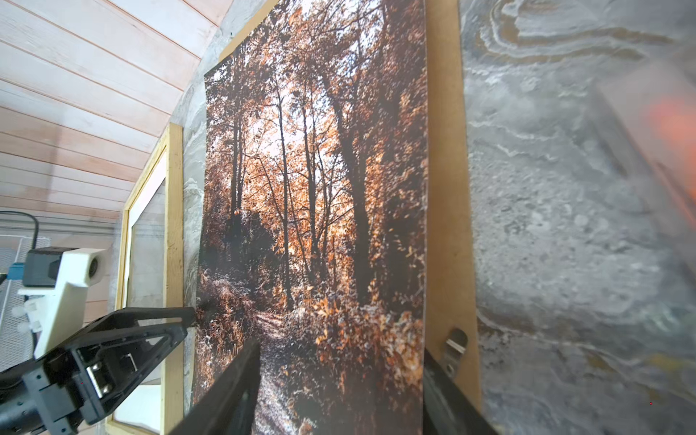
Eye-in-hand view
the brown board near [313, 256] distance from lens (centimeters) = 17.0
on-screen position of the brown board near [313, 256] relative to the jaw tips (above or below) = above
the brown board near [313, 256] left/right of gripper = left
